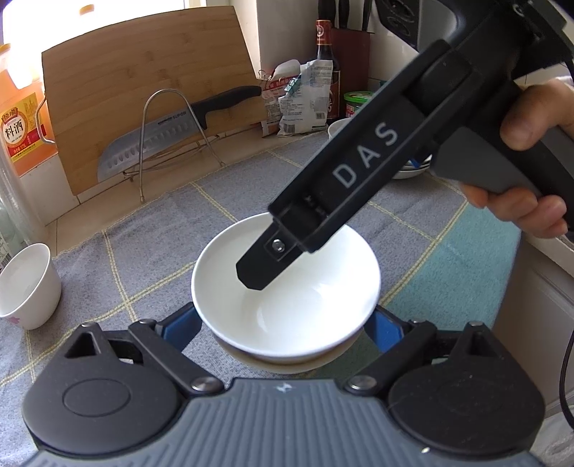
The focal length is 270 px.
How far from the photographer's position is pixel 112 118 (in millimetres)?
300

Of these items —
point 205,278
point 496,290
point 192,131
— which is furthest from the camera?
point 192,131

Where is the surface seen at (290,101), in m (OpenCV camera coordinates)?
(0.012, -0.274, 0.471)

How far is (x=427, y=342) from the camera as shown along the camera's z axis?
7.9 cm

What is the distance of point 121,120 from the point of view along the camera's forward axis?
308 mm

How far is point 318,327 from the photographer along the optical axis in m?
0.16

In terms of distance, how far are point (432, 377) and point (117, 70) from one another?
1.546ft

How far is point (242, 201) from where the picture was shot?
1.136 feet

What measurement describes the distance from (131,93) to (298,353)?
0.41 metres

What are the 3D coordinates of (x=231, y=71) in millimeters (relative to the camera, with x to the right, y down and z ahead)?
(-92, -296, 392)

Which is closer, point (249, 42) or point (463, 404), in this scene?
point (463, 404)

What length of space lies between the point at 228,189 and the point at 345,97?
0.33 meters

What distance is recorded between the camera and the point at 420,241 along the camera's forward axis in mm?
281

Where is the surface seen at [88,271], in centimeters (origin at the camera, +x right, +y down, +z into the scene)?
(-23.6, 3.6, 25.8)

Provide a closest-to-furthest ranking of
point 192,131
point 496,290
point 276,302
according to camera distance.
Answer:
1. point 276,302
2. point 496,290
3. point 192,131

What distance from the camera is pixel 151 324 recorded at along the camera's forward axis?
9.9 centimetres

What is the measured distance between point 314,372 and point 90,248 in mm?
310

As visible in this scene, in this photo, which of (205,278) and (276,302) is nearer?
(205,278)

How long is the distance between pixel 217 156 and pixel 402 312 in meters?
0.38

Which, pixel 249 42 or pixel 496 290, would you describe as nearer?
pixel 496 290

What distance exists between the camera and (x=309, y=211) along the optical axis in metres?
0.07

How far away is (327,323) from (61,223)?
0.46 metres

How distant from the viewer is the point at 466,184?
0.10m
